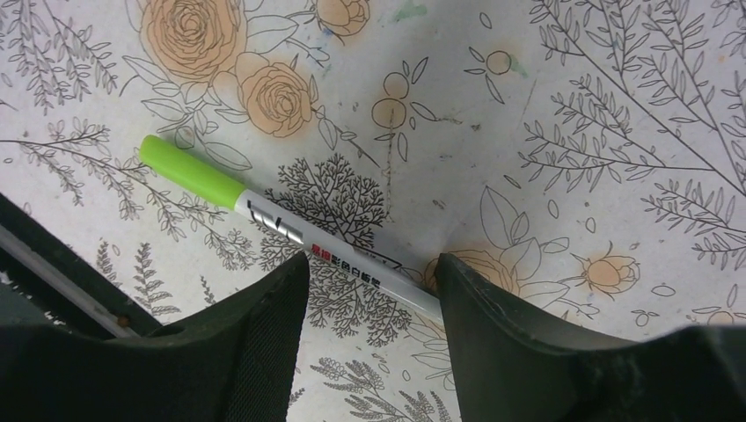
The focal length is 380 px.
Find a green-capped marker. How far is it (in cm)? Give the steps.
Position in the image: (174, 164)
Edges: (141, 146), (237, 199)
Size in pixels = √((237 − 141)² + (199 − 146)²) = 110 px
Physical size ≈ 4.1 cm
Depth = focal length × physical size ÷ size in pixels = 380 × 4.1 ÷ 110 = 14.2 cm
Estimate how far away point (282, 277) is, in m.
0.114
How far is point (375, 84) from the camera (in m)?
0.138
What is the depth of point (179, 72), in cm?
14.4
